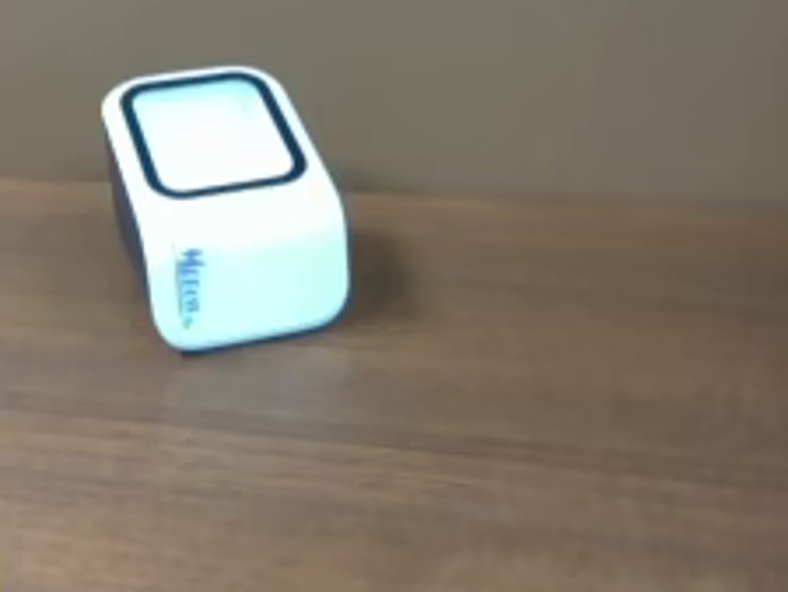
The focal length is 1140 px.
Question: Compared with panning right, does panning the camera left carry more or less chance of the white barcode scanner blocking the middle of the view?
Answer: More

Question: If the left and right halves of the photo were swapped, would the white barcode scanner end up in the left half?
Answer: No

